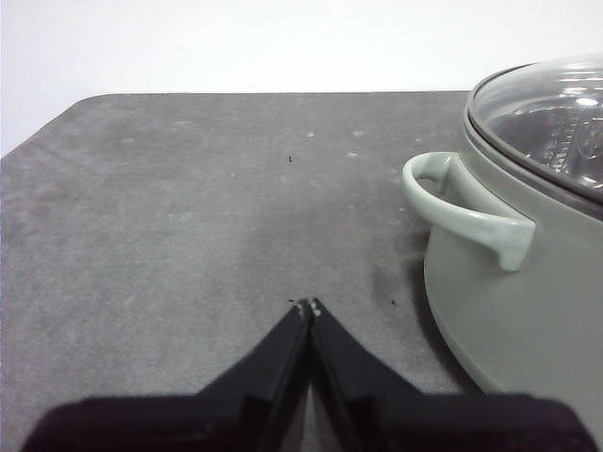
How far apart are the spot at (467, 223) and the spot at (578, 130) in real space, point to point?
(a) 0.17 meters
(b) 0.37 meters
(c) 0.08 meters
(a)
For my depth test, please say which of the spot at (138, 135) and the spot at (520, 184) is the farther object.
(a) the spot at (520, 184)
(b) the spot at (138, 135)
(b)
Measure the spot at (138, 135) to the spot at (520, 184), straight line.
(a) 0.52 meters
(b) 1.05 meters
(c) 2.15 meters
(a)
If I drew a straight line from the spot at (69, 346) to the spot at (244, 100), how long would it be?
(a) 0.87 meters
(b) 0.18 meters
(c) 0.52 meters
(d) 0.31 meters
(c)
